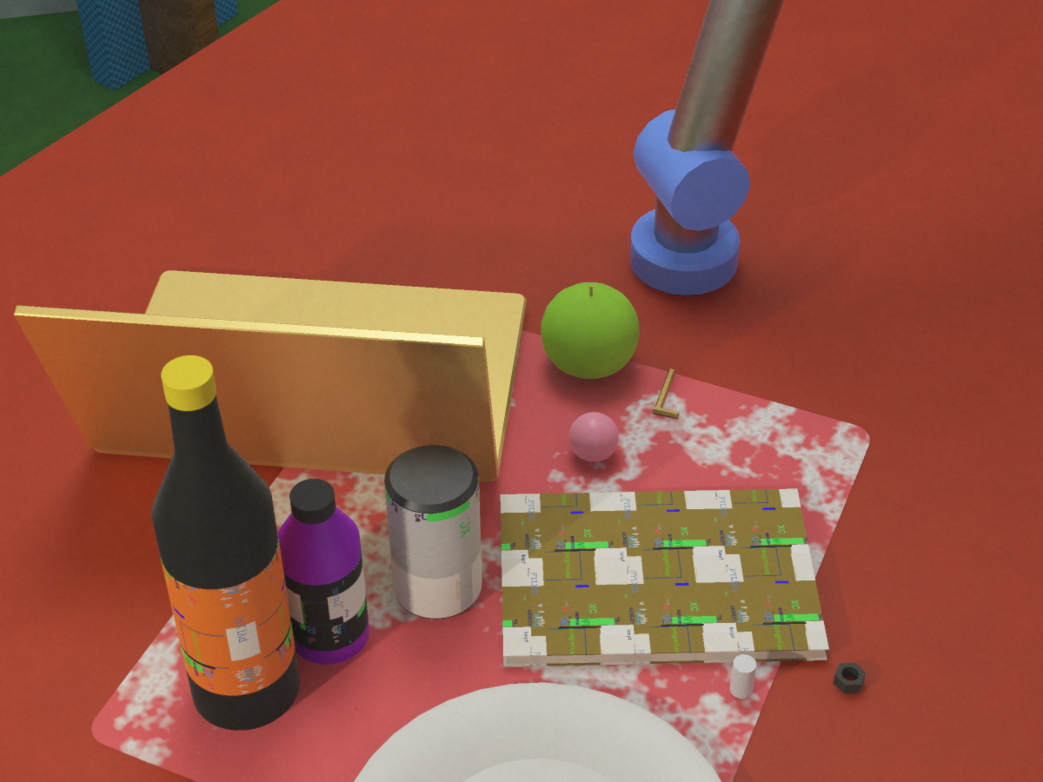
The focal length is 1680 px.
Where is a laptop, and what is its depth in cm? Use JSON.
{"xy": [295, 368], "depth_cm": 120.6}
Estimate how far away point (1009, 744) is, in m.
1.156
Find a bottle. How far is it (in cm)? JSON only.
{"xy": [222, 563], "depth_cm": 104.7}
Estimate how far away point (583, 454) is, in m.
1.335
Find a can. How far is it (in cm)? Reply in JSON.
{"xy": [434, 530], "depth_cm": 116.6}
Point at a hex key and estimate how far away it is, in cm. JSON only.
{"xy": [663, 396], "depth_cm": 140.2}
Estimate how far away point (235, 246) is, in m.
1.562
